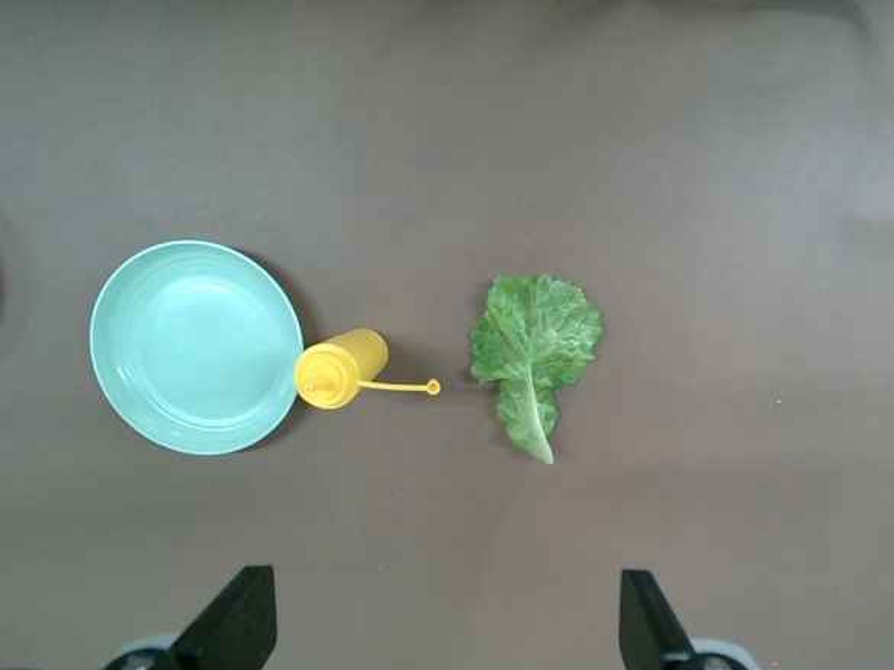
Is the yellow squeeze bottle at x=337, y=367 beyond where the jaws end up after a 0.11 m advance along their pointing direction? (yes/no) Yes
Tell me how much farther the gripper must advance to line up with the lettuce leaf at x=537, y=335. About 15.1 in
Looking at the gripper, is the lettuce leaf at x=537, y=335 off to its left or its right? Right
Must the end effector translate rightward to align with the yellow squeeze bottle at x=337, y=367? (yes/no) No
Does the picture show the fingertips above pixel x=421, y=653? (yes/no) Yes
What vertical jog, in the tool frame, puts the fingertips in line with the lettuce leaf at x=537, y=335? 1.8 in up
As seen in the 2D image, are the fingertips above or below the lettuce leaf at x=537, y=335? Below
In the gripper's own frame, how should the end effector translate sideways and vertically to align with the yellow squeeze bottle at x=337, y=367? 3.7 in left, then 1.2 in up
